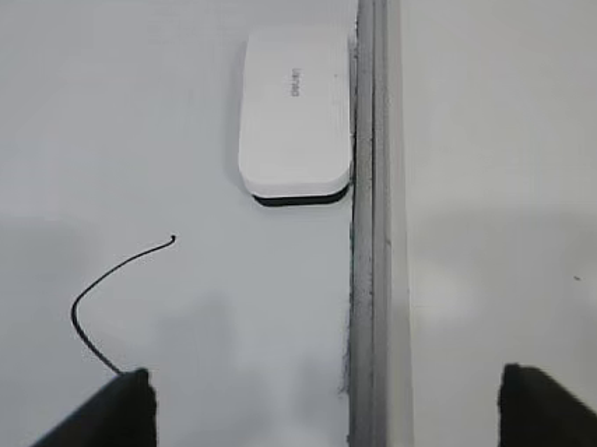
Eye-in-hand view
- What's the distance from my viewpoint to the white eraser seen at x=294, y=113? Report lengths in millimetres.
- 371 mm.
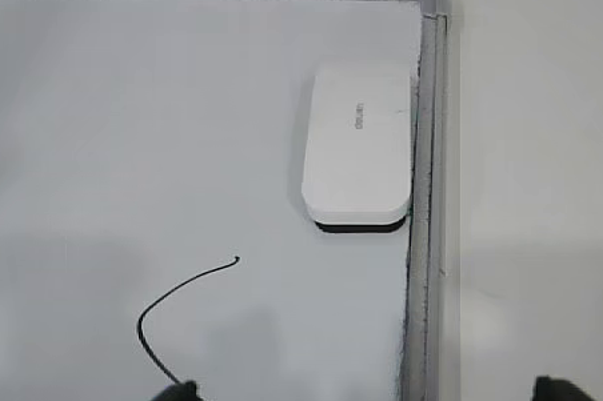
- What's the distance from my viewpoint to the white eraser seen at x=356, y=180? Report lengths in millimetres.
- 358 mm.
